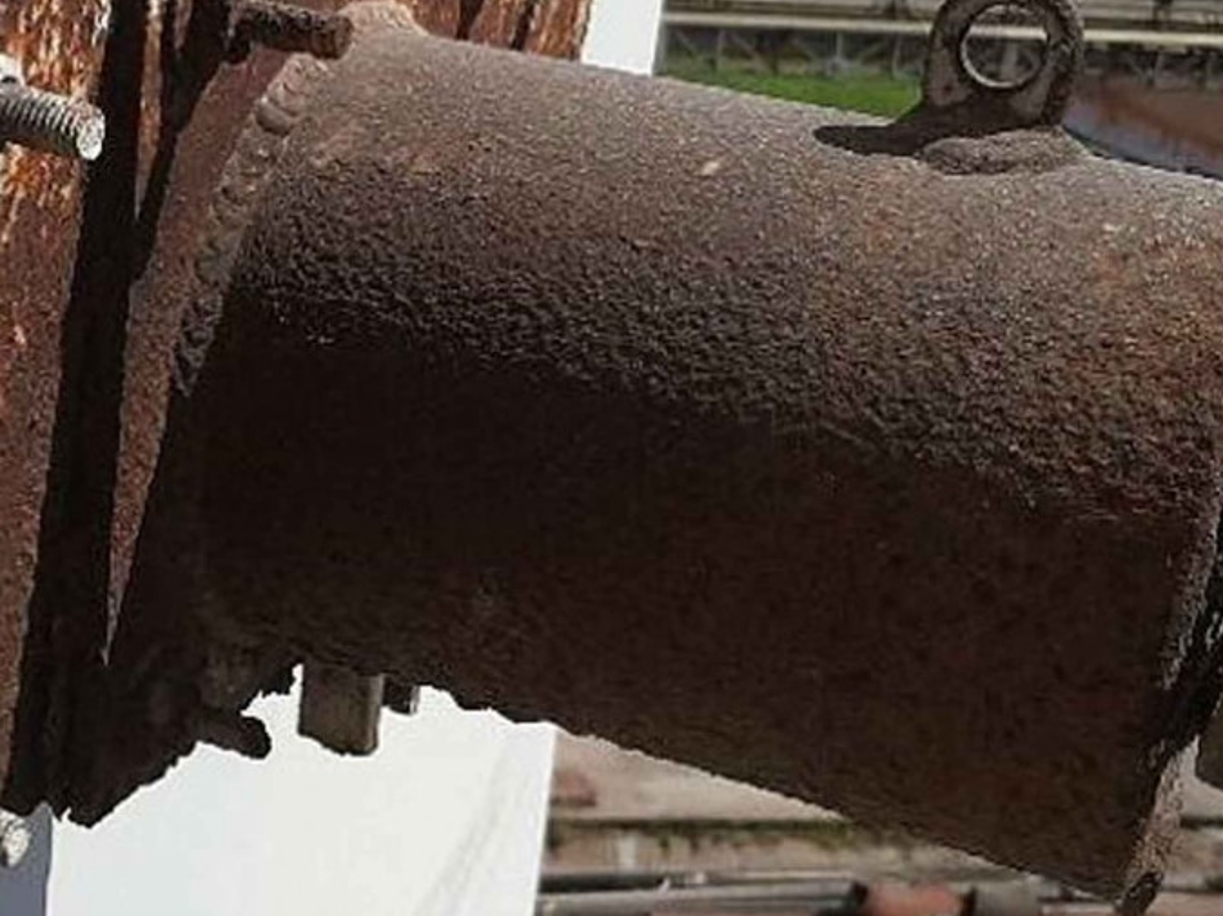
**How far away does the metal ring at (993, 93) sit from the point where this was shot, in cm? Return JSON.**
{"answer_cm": 126}

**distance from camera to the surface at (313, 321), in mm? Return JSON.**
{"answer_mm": 1224}

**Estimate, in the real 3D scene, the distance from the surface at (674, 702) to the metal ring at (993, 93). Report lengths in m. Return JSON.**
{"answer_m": 0.25}

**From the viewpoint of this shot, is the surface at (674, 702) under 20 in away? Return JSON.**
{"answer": false}

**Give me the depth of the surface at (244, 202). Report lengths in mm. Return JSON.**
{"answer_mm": 1254}

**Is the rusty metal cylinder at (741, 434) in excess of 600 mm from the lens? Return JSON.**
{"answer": true}

